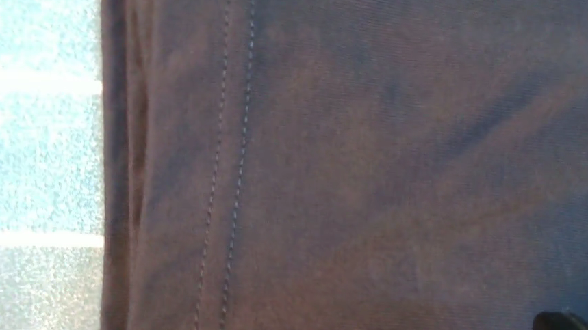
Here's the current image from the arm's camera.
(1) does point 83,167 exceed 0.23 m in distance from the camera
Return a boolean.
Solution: False
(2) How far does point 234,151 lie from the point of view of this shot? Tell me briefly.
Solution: Point 234,151 sits 14.9 cm from the camera.
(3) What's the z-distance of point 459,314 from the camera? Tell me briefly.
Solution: From where the picture was taken, point 459,314 is about 14.6 cm away.
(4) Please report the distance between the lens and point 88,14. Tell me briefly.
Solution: Point 88,14 sits 16.1 cm from the camera.
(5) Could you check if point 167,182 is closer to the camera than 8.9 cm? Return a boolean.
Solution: False
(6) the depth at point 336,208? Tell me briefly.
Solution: The camera sees point 336,208 at a depth of 14.9 cm.
